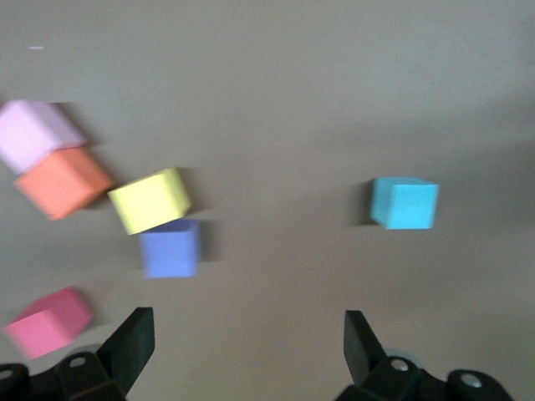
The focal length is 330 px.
Operator: In the gripper's camera frame: up or down to point at the blue block at (x=404, y=204)?
Robot: up
Operator: Which of the two, the yellow block at (x=153, y=200) or the red block at (x=53, y=322), is closer to the fingers of the gripper?
Robot: yellow block
Operator: Shift the hand to face the purple block at (x=34, y=129): how much over and up or down? In m, please.
Robot: left 0.259; up 0.130
